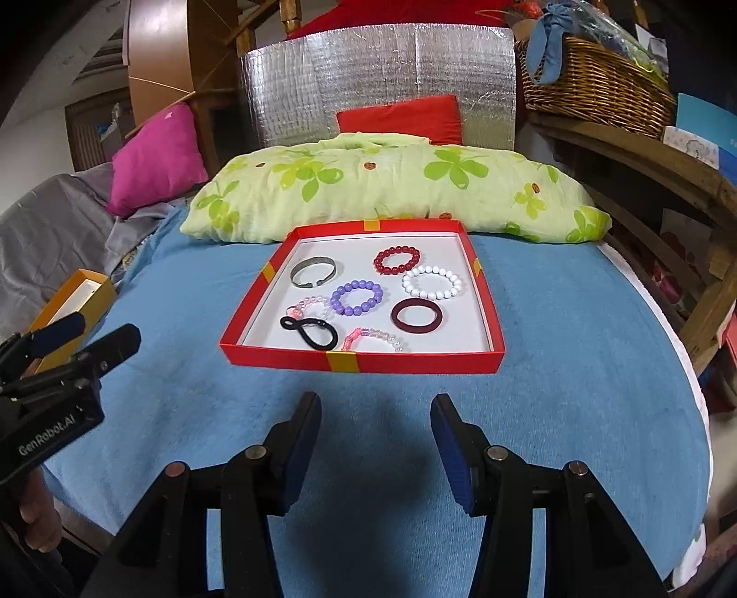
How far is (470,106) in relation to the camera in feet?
2.308

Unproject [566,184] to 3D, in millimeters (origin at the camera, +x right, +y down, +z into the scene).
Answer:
(379, -275, 411)

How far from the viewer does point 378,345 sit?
10.66 inches

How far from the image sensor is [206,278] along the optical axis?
422 millimetres

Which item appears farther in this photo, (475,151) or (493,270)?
(475,151)

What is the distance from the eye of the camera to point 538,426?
19.3 centimetres

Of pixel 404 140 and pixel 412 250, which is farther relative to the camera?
pixel 404 140

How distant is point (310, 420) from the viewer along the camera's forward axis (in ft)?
0.336

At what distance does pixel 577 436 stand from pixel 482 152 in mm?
455

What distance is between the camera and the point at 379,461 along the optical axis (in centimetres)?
19.1

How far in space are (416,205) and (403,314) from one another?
199mm

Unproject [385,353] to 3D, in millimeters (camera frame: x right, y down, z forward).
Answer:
(10, 24, 229)

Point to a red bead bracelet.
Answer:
[396, 260]

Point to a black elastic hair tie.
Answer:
[308, 330]

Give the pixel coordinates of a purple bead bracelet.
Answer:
(356,298)

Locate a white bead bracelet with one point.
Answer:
(432,284)

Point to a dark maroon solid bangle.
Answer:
[418, 314]

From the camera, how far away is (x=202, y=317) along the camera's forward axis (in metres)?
0.341

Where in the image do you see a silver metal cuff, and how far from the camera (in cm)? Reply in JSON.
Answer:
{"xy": [314, 272], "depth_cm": 37.5}

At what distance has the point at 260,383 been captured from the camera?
25.1cm

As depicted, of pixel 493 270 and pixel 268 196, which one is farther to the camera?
pixel 268 196

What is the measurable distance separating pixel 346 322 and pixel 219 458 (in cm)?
18.5

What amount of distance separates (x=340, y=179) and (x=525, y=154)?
82.4 cm
